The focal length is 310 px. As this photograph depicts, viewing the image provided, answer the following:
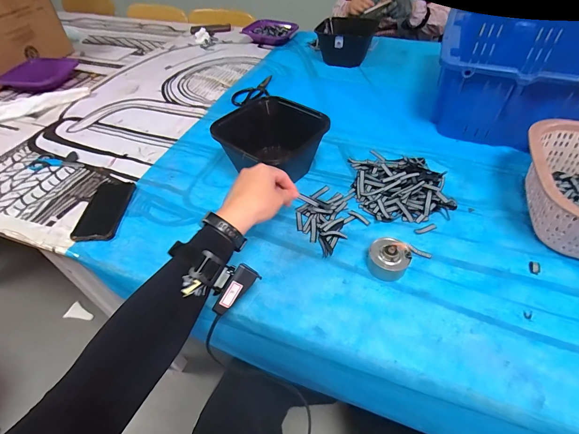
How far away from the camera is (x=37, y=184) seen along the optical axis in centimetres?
66.6

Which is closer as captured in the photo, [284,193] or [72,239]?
[284,193]

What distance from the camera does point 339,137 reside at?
71.9cm

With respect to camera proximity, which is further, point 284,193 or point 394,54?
point 394,54

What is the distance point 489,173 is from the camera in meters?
0.618

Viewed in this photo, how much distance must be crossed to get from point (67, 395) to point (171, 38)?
54.97 inches

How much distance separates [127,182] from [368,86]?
2.317ft

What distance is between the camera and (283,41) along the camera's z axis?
117.4 centimetres

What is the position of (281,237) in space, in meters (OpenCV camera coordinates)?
(-0.013, 0.035, 0.525)

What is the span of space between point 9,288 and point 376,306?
2.026m

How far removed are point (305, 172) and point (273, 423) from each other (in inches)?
19.08

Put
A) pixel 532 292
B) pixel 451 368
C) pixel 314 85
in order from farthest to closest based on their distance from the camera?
pixel 314 85 → pixel 532 292 → pixel 451 368

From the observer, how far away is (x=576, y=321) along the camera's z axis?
412 mm

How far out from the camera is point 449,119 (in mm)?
679

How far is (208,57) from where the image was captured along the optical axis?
3.692 ft

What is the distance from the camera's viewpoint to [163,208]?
57.6 centimetres

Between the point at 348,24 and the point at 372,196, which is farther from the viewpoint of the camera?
the point at 348,24

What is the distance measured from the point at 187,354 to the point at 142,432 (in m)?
0.256

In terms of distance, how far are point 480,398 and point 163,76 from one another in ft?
3.770

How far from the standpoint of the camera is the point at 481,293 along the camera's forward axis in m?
0.445

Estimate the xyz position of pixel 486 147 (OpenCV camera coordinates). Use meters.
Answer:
(0.431, -0.152, 0.671)

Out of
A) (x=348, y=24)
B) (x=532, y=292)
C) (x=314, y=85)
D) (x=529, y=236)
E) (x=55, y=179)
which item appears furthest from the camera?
(x=348, y=24)

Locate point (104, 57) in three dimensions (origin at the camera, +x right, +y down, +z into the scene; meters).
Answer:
(-0.722, -0.623, 1.196)
